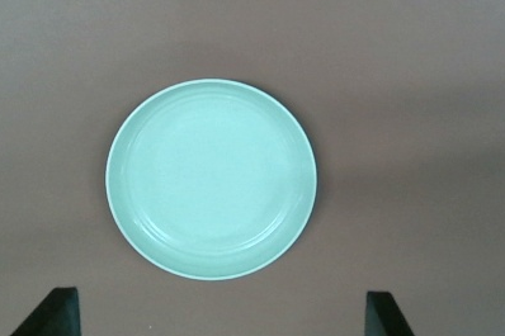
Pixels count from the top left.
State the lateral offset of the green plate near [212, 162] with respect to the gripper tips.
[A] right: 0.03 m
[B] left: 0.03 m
B
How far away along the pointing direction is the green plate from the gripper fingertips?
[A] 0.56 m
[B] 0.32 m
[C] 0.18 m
B
